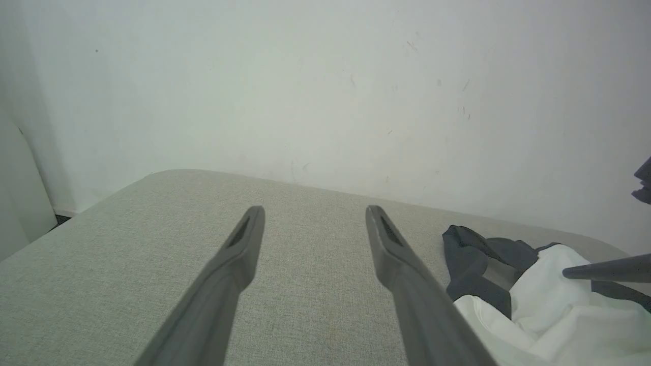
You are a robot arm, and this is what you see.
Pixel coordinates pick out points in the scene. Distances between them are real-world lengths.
The vector from the point at 483,222 to the point at 78,184 has a length of 1131mm.
In this image, the depth of the point at 245,49 is roughly 575mm.
The point at 401,276 is at a depth of 73mm.
The z-distance from the camera to the point at 483,222 is 492mm.
The distance from the camera to the point at 382,252 is 81mm.
Relative to the camera, the point at 147,127 sits at a depth of 669mm.
The distance from the camera to the point at 229,32 is 561mm.
